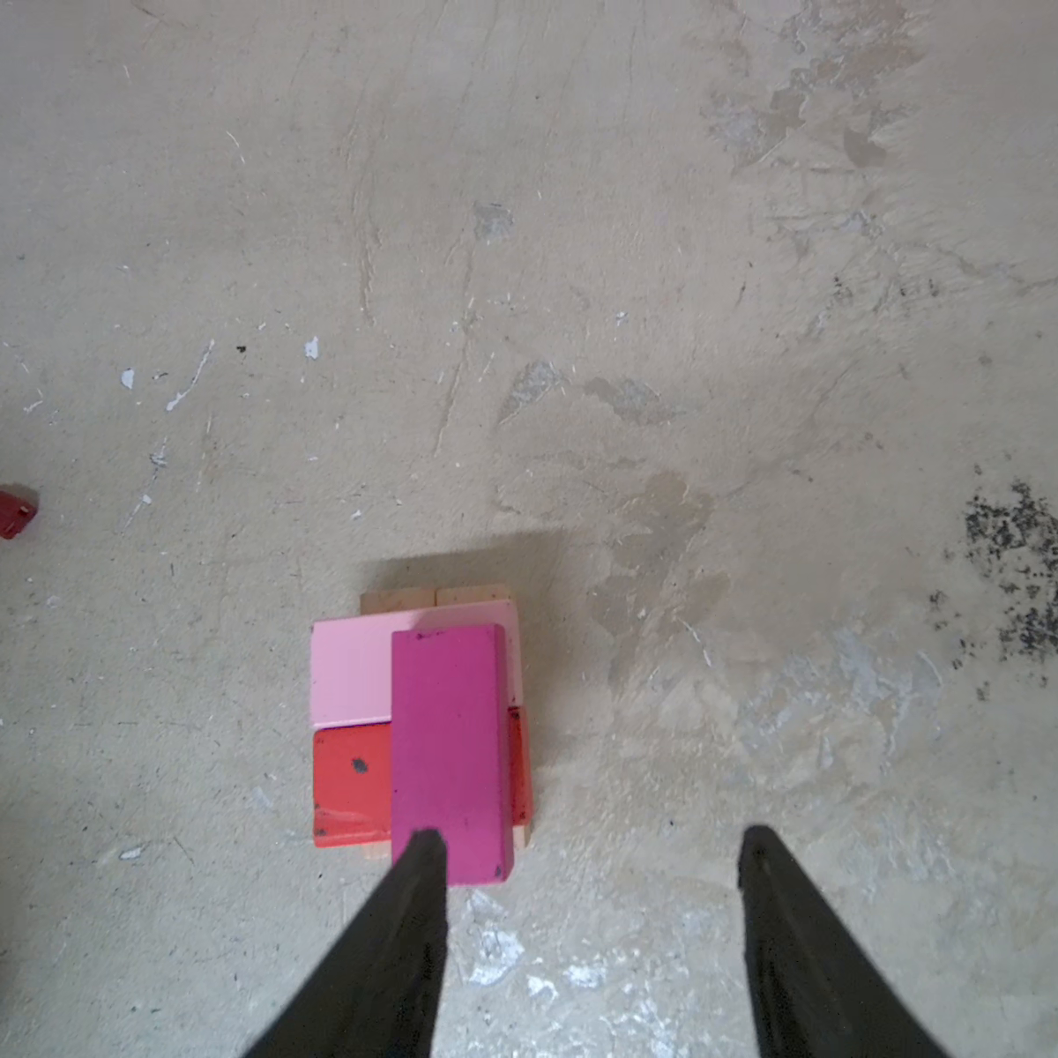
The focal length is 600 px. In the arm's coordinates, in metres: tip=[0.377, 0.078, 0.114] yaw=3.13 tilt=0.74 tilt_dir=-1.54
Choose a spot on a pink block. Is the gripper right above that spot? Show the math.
Pink block: at (446, 666)
Going straight down, the gripper lands at: (595, 783)
Gap right in the image ≈ -0.038 m
Gap up in the image ≈ 0.033 m
Image right, in the arm's axes = (cos(yaw), sin(yaw)) = (cos(3.13), sin(3.13)) = (-1.000, 0.012)
Image up, in the arm's axes = (-sin(yaw), cos(yaw)) = (-0.012, -1.000)
Move = gap right × image right + gap up × image up = -0.038 × (-1.000, 0.012) + 0.033 × (-0.012, -1.000) = (0.038, -0.033) m
Goal = tip + move = (0.377, 0.078) + (0.038, -0.033) = (0.415, 0.045) m
Length of the move = √(0.038² + (-0.033)²) = 0.050 m
Lined up (within 0.02 m)? 0.050 ≥ 0.02, so no
